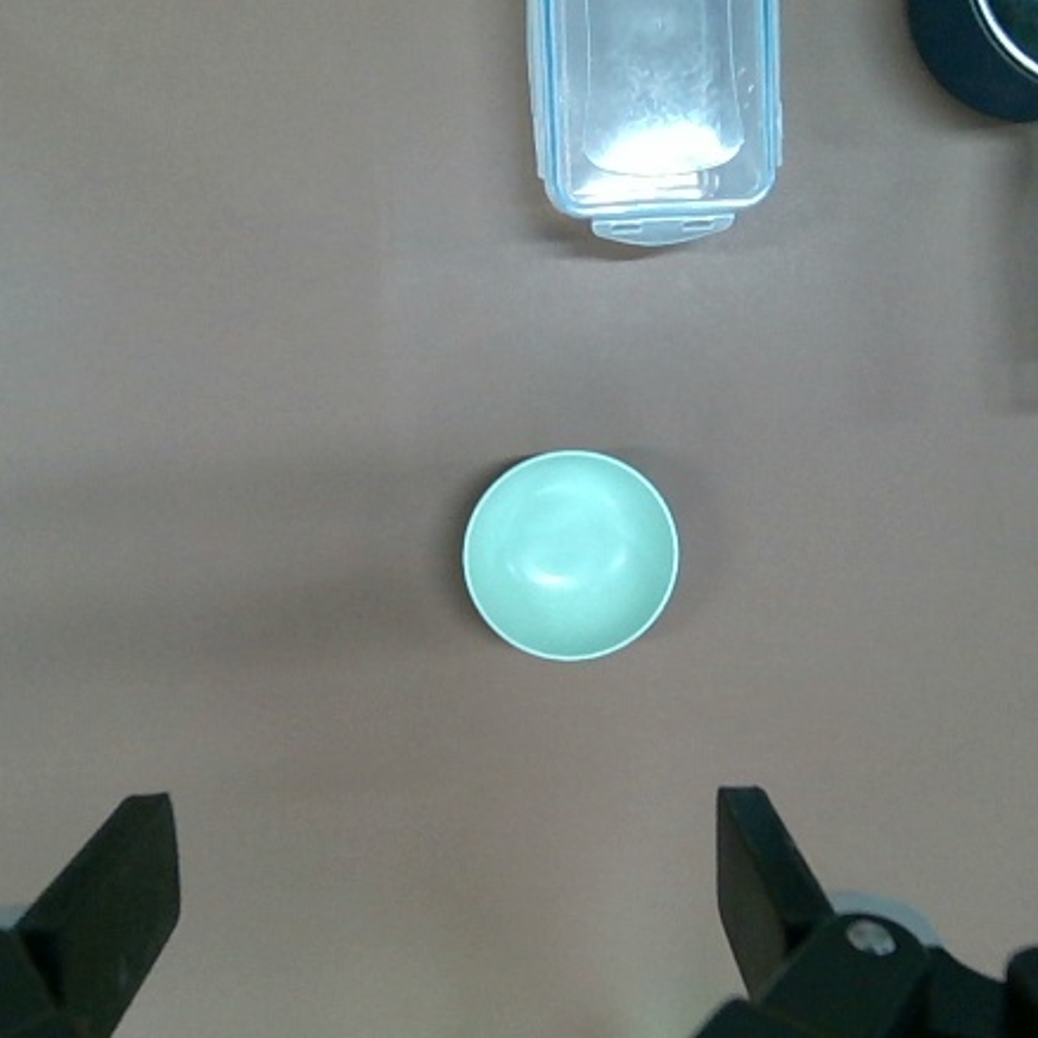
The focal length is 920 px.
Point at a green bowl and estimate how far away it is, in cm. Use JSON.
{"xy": [567, 553], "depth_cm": 61.4}
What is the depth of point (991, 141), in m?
0.583
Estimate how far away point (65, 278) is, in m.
0.590
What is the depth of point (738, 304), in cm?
59.6
